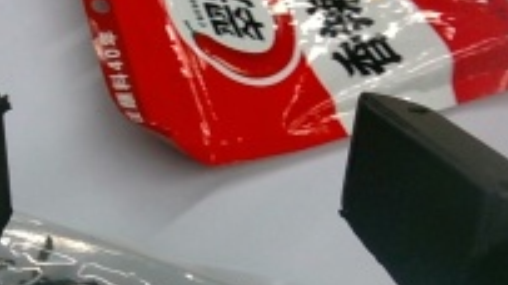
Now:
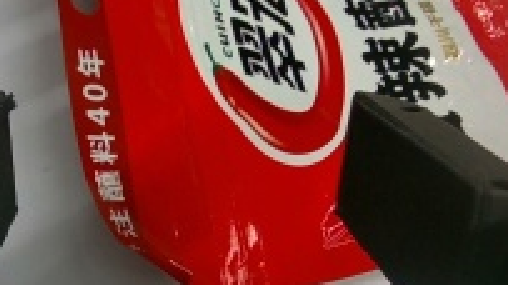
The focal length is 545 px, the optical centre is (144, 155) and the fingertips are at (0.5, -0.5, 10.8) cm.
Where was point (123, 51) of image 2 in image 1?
[129, 29]
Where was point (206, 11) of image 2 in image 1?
[184, 1]
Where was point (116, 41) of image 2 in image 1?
[123, 24]
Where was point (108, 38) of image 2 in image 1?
[118, 24]
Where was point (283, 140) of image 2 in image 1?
[247, 70]
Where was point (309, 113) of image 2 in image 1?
[267, 52]
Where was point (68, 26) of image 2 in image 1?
[92, 20]
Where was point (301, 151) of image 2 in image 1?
[262, 75]
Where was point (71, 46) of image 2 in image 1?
[95, 31]
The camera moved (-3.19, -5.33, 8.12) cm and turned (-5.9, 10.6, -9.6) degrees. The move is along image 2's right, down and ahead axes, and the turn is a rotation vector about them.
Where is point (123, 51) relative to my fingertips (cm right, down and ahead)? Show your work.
Match in image 1: (129, 29)
Lens distortion: small
With the camera's turn undone = (129, 29) rotated by (5.9, -10.6, 9.6) degrees = (52, -44)
Disparity in y = -44 - 51 = -95 px
Pixels from centre = -44 - 155 = -199 px
Depth = (focal length * move down - pixels from centre * move ahead) / disparity = (545 * (-5.33) - (-199) * 8.12) / (-95) = (-2904.85 - (-1615.88)) / (-95) = -1288.97 / (-95) = 13.6 cm
Right of the camera = (x - centre x) * depth / focal length = (123 - 144) * 13.6 / 545 = -0.5 cm
Down from the camera = (y - centre y) * depth / focal length = (51 - 155) * 13.6 / 545 = -2.6 cm
Offset = (right, down, depth) - fingertips = (-0.5, -2.6, 13.6) - (0.5, -0.5, 10.8) = (-1.0, -2.1, 2.8) cm
Between the fingers? no
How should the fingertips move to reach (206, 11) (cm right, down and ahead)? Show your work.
Match in image 1: (184, 1)
Lens distortion: small
With the camera's turn undone = (184, 1) rotated by (5.9, -10.6, 9.6) degrees = (114, -61)
Disparity in x = 114 - 206 = -92 px
Pixels from centre = 114 - 144 = -30 px
Depth = (focal length * move right - pixels from centre * move ahead) / disparity = (545 * (-3.19) - (-30) * 8.12) / (-92) = (-1738.55 - (-243.6)) / (-92) = -1494.95 / (-92) = 16.2 cm
Right of the camera = (x - centre x) * depth / focal length = (206 - 144) * 16.2 / 545 = 1.8 cm
Down from the camera = (y - centre y) * depth / focal length = (11 - 155) * 16.2 / 545 = -4.3 cm
Offset = (right, down, depth) - fingertips = (1.8, -4.3, 16.2) - (0.5, -0.5, 10.8) = (1.3, -3.8, 5.4) cm
Between the fingers? no
